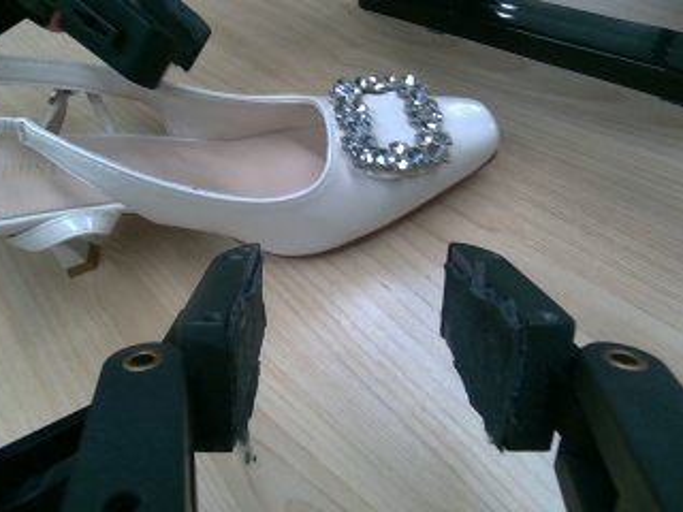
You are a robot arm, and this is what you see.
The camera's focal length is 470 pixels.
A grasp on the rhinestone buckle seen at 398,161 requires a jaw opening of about 40 mm.
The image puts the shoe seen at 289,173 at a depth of 208 mm.
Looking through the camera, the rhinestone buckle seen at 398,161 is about 172 mm away.
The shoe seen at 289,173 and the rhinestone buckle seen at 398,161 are 56 mm apart.
